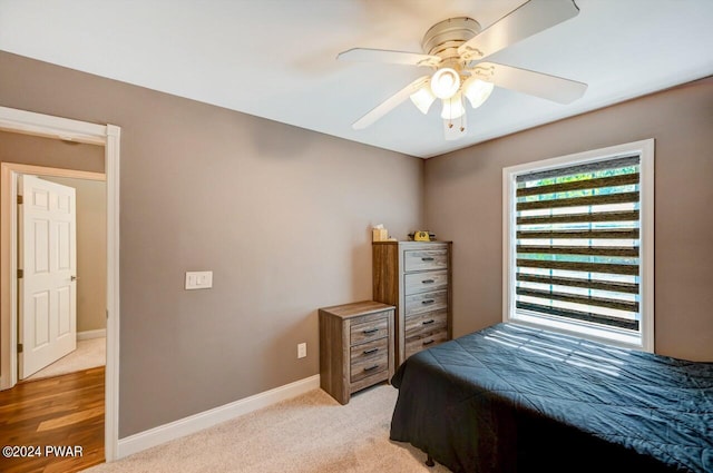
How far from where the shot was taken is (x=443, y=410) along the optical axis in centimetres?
164

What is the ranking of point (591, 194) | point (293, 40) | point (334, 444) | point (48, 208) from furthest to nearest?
1. point (48, 208)
2. point (591, 194)
3. point (334, 444)
4. point (293, 40)

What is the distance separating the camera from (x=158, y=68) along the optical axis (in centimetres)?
177

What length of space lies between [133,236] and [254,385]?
4.91ft

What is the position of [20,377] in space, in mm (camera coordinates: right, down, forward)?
(-3290, 1386, 2777)

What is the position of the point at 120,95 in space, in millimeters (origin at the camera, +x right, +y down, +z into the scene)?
(-1580, -949, 1901)

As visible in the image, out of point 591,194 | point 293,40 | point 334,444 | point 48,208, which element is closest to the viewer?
point 293,40

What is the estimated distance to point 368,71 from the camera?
70.2 inches

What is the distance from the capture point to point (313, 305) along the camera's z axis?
2.75 m

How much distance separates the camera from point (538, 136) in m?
2.70

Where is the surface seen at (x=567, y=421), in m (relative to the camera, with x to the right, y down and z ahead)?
(0.93, 0.81, 1.24)

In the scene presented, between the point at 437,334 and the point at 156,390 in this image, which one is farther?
the point at 437,334

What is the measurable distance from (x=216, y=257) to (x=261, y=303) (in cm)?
54

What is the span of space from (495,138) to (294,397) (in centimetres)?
325

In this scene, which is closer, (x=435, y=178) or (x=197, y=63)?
(x=197, y=63)

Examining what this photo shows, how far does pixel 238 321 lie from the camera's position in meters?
2.33

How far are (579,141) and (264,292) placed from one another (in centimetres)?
302

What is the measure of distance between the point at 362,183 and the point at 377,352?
5.74 ft

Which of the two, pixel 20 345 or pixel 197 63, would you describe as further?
pixel 20 345

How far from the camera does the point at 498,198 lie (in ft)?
9.77

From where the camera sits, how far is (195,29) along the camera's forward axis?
1437 mm

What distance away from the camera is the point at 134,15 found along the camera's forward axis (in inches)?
52.8

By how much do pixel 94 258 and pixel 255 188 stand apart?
3521 mm
